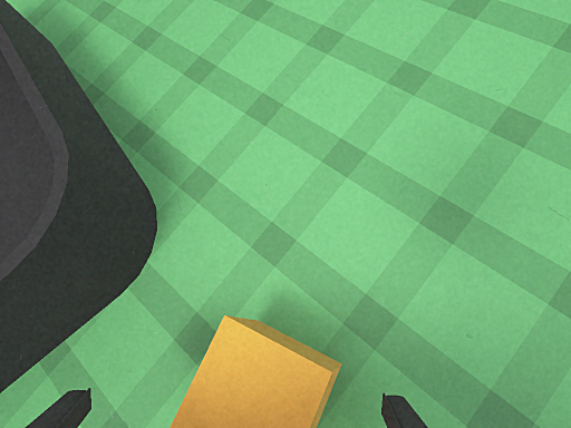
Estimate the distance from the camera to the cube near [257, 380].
110 millimeters.

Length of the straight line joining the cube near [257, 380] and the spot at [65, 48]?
272 millimeters.

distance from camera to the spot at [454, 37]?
183 millimeters.

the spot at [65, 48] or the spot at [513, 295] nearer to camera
The spot at [513, 295].

